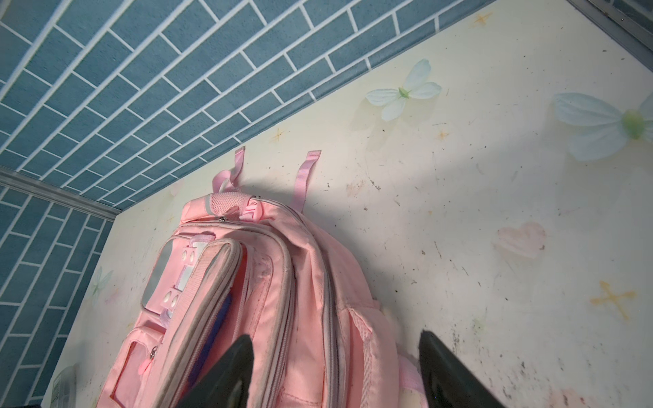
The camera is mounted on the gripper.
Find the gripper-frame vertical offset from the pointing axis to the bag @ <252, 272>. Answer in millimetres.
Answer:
The up/down move of the end effector in its own frame that lines it up with the bag @ <252, 272> is 62 mm down.
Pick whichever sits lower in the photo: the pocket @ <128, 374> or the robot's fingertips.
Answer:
In the photo, the pocket @ <128, 374> appears lower than the robot's fingertips.
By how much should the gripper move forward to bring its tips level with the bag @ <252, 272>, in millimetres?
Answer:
About 115 mm, forward only.
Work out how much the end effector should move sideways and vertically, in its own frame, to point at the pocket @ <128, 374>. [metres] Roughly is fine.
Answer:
Move the gripper 0.30 m to the left and 0.26 m down.
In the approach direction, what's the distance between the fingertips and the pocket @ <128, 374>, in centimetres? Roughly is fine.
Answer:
Looks like 14 cm.
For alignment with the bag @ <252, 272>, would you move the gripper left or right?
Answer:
Left, as far as I can tell.
